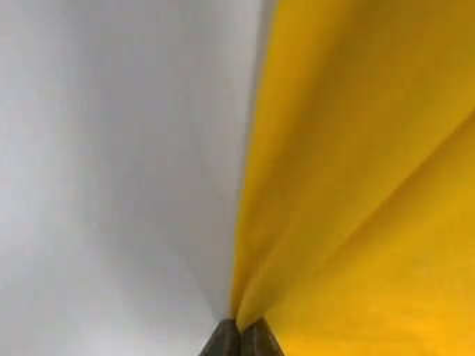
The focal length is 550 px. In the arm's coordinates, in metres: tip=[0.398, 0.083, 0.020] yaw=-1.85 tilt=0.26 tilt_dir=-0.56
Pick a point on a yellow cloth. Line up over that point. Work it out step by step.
Yellow cloth: at (468, 252)
Where the gripper would land: (242, 317)
Gap right in the picture: about 0.061 m
Gap up in the picture: about 0.020 m
Picture right, in the arm's axes = (cos(yaw), sin(yaw)) = (cos(-1.85), sin(-1.85)) = (-0.276, -0.961)
Picture up, in the arm's axes = (-sin(yaw), cos(yaw)) = (0.961, -0.276)
Move = gap right * picture right + gap up * picture up = 0.061 * (-0.276, -0.961) + 0.020 * (0.961, -0.276) = (0.002, -0.064) m
Target = tip + move = (0.398, 0.083) + (0.002, -0.064) = (0.400, 0.019) m
Distance to move = sqrt(0.002^2 + (-0.064)^2) = 0.064 m
Lined up before the move (within 0.02 m)? 0.064 >= 0.02, so no
